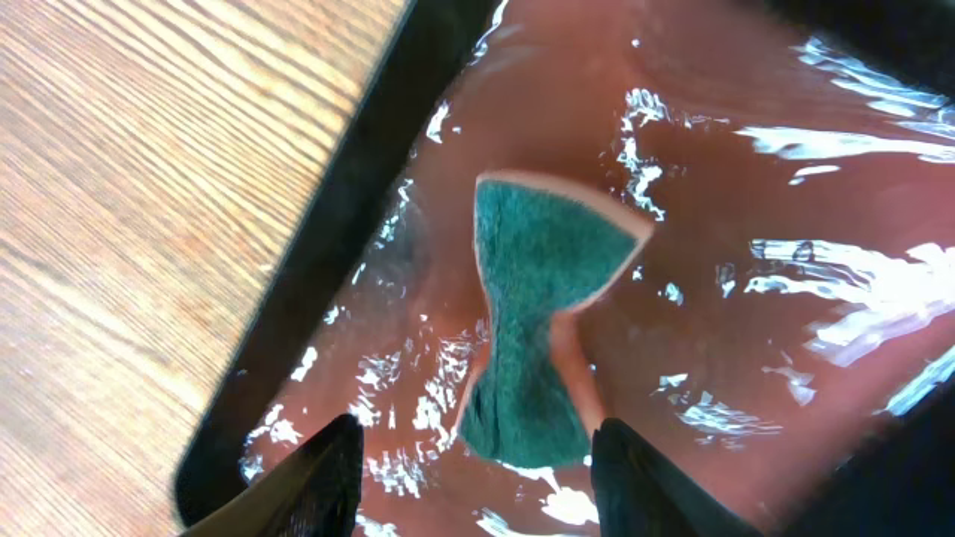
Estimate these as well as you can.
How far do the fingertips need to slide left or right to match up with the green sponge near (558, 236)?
Right 0.025 m.
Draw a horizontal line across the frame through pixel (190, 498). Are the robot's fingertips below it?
No.
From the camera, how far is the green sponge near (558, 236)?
Roughly 0.149 m.
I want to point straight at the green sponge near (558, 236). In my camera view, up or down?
Up.
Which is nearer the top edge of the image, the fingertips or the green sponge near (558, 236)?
The green sponge near (558, 236).
